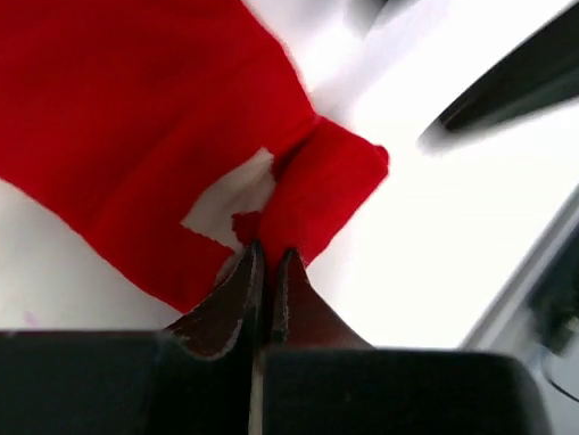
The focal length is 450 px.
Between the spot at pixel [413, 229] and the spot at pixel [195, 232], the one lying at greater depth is the spot at pixel [413, 229].
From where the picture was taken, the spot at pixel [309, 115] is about 157mm away.
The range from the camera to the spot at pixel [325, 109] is 168mm.
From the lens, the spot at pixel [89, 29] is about 118mm away.
